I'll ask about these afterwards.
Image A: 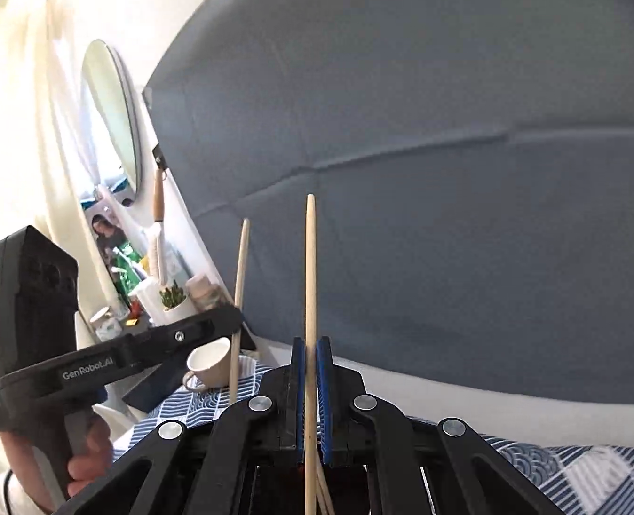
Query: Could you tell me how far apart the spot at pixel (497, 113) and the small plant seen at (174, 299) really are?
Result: 67.4cm or so.
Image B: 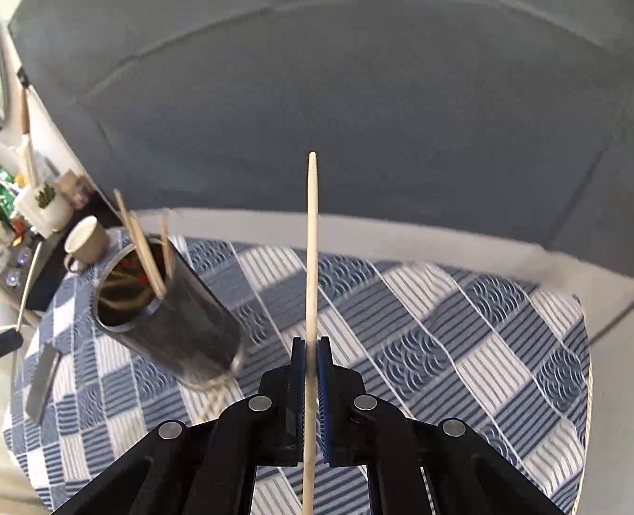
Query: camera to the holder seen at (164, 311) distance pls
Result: 20.8cm, roughly.
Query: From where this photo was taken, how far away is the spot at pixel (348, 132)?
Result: About 31.3cm.
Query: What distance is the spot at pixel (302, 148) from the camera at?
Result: That's 35.0cm.
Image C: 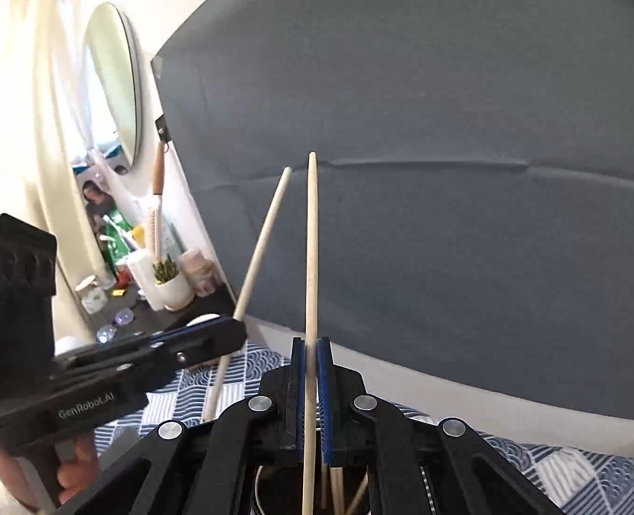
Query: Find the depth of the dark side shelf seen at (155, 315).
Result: It's 62.1cm away.
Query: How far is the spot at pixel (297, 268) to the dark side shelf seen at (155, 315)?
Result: Looks like 41.8cm.
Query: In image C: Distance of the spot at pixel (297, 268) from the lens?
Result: 45.6cm or so.
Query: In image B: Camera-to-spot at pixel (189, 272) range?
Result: That's 24.9cm.
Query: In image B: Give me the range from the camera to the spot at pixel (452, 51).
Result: The camera is 19.7cm from the spot at pixel (452, 51).
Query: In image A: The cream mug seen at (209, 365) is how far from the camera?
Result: 47.6cm, roughly.
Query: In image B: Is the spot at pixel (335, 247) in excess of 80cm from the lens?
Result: Nope
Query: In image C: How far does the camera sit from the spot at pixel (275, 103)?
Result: 31.7cm or so.
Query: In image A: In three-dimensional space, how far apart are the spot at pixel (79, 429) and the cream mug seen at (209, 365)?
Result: roughly 39.8cm
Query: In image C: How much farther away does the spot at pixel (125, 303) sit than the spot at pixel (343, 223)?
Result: The spot at pixel (125, 303) sits 37.3cm further back.
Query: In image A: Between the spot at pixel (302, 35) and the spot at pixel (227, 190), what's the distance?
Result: approx 27.3cm
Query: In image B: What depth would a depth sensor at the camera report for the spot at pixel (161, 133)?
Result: I'd estimate 37.8cm.
